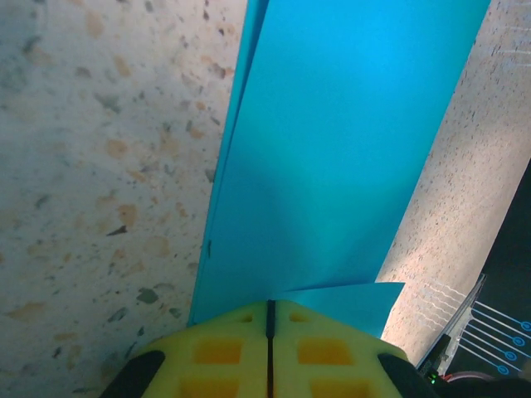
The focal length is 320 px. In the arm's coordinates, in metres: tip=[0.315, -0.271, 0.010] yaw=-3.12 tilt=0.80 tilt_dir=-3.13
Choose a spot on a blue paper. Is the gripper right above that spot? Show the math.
Blue paper: at (332, 149)
Where the gripper would land: (264, 313)
Error right in the image: about 0.024 m
Error up in the image: about 0.044 m
Image right, in the arm's axes = (cos(yaw), sin(yaw)) = (cos(-3.12), sin(-3.12)) = (-1.000, -0.022)
Image up, in the arm's axes = (-sin(yaw), cos(yaw)) = (0.022, -1.000)
Move = error right * image right + error up * image up = 0.024 * (-1.000, -0.022) + 0.044 * (0.022, -1.000) = (-0.023, -0.045) m
New position = tip + move = (0.315, -0.271) + (-0.023, -0.045) = (0.292, -0.316) m
Distance to move = sqrt((-0.023)^2 + (-0.045)^2) = 0.051 m
Lined up (within 0.02 m)? 0.051 >= 0.02, so no
